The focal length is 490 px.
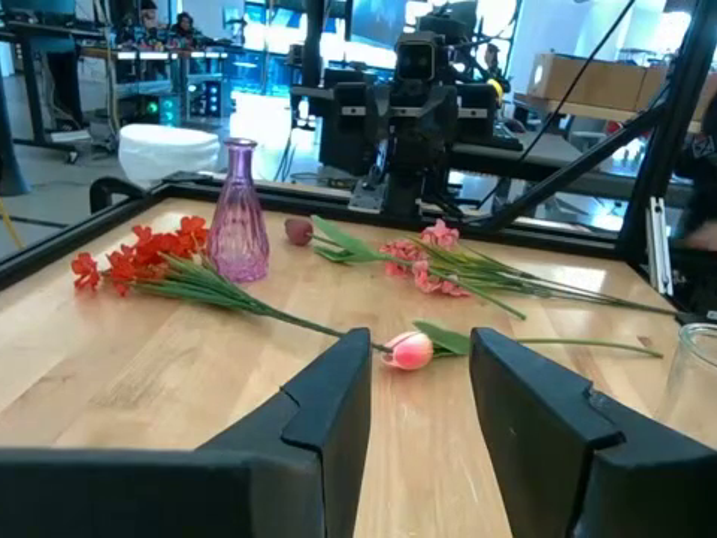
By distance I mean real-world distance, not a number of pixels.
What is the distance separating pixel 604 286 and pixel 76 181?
12.975 ft

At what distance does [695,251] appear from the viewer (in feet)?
2.553

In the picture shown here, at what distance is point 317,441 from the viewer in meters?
0.061

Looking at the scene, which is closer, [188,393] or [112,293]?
[188,393]

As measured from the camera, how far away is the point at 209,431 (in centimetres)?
32.7

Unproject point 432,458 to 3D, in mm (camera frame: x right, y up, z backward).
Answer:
(50, -128, -324)

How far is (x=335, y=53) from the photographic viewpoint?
49.29 inches

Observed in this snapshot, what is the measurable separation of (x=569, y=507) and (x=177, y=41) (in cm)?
527.7

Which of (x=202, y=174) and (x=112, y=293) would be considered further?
(x=202, y=174)

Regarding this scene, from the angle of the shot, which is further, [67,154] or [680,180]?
[67,154]

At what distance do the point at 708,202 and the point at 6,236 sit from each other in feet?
10.151

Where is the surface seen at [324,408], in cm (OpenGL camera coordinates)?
(-0.5, -2.0, -7.0)

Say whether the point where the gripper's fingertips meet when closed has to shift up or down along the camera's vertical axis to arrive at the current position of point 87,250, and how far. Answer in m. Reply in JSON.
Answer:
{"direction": "up", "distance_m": 0.041}

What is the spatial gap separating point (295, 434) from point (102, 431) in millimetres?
310

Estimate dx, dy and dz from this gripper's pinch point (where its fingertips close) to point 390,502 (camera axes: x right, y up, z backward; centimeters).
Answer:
(0.5, -12.0, -17.8)

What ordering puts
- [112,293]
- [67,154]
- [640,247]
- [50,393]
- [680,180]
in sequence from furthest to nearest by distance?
[67,154] > [680,180] > [640,247] > [112,293] > [50,393]

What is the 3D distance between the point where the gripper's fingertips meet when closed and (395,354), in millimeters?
287

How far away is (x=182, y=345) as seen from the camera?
0.413 m

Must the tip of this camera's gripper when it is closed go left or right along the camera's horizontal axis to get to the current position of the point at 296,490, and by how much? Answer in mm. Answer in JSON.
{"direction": "left", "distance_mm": 21}

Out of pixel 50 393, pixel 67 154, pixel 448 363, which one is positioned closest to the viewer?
pixel 50 393

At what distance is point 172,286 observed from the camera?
18.91 inches

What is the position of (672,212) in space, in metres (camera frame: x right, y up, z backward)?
(0.544, 0.097, -0.811)

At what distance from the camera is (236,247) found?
1.739 ft

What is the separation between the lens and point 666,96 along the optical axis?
2.174ft

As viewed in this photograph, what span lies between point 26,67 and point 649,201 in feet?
15.257

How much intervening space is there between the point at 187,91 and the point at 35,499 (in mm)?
5259

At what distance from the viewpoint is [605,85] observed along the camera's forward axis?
2.209m
